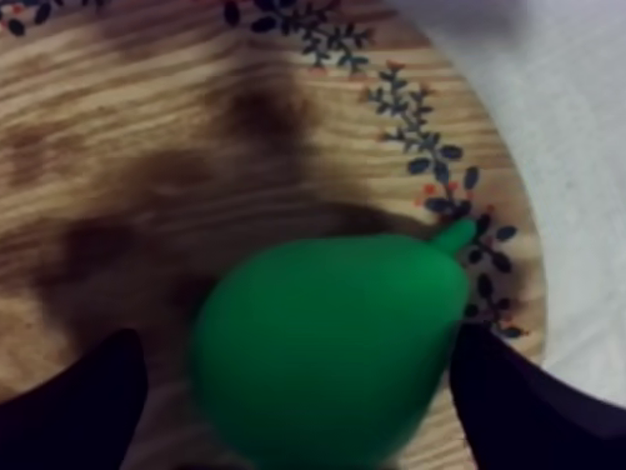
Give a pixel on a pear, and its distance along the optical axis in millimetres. <321, 358>, 103 millimeters
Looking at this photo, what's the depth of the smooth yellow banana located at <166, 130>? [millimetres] Not in view.
